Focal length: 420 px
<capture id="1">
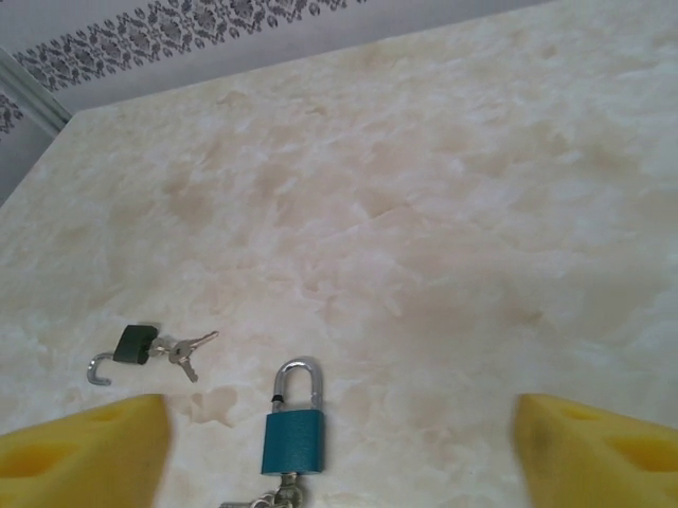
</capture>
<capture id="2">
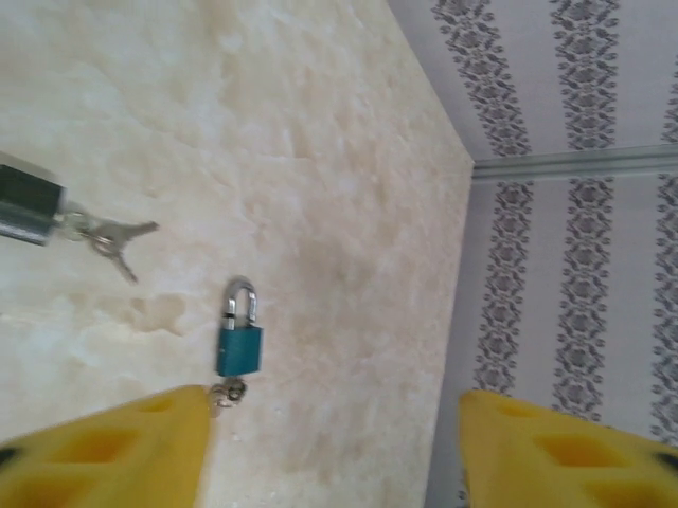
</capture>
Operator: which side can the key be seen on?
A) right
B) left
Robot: B)
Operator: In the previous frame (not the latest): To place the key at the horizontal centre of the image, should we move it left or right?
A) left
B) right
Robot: B)
